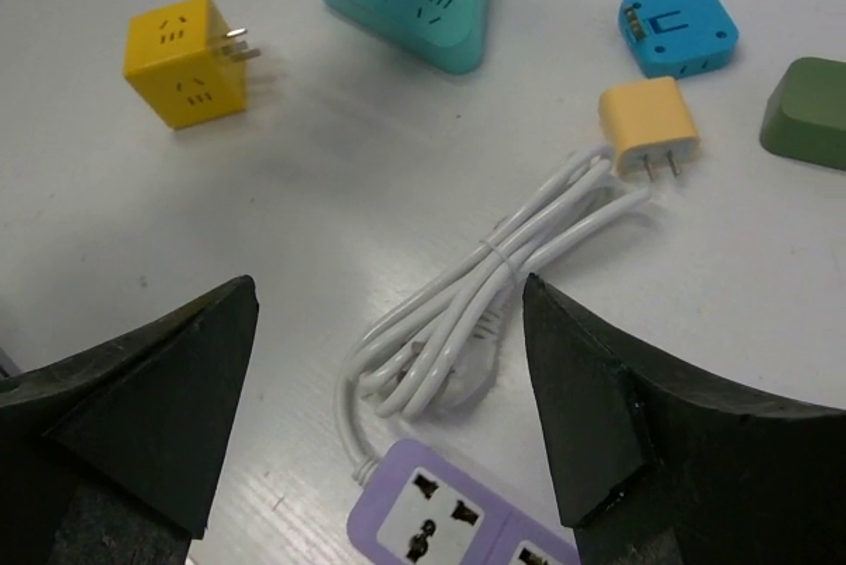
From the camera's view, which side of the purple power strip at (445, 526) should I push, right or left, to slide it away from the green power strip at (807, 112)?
Right.
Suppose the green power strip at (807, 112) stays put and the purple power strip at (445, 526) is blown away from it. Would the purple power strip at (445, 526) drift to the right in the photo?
No.
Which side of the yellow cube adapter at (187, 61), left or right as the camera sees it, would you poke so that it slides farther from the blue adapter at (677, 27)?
Right.
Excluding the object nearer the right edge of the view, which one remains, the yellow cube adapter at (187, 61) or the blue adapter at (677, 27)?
The yellow cube adapter.
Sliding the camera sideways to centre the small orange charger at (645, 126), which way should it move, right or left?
Right.
